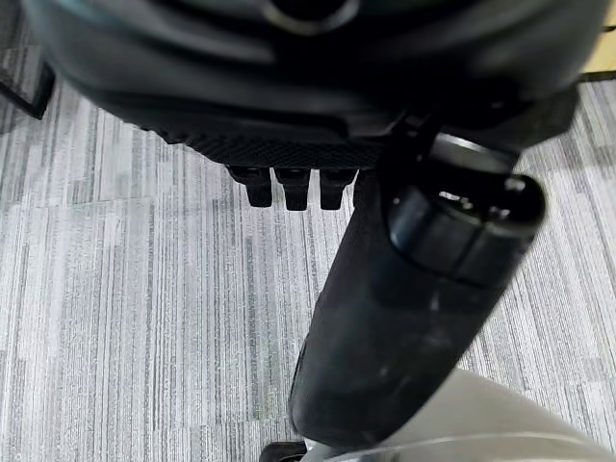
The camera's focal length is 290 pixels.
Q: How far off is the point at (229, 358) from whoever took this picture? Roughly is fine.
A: I'd estimate 57 centimeters.
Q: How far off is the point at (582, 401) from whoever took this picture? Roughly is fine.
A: I'd estimate 54 centimeters.
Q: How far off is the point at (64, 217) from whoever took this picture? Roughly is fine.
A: I'd estimate 65 centimeters.
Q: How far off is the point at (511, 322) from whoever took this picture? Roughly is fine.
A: I'd estimate 58 centimeters.
